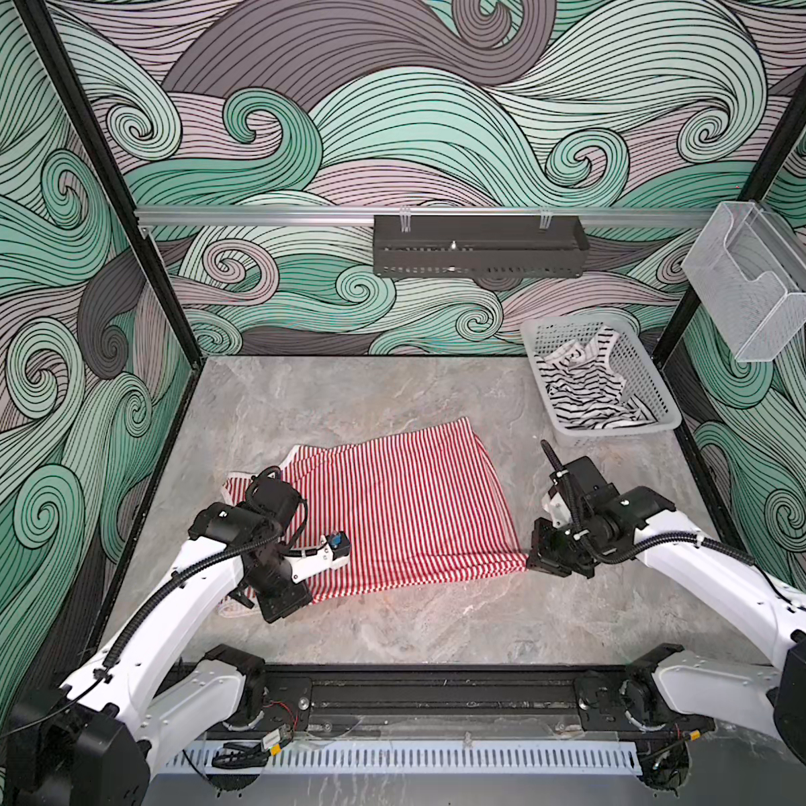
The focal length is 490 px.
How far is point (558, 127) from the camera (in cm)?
85.7
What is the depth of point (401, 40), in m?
0.756
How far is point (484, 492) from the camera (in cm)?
98.9
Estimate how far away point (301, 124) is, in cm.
85.5
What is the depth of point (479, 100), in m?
0.822
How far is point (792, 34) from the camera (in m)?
0.747
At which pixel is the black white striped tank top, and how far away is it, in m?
(586, 390), 1.133 m
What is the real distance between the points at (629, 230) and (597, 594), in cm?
71.9
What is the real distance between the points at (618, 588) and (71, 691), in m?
0.810
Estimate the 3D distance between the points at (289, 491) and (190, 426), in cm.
53.0
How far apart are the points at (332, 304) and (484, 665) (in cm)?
81.3
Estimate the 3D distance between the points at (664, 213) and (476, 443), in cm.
59.4
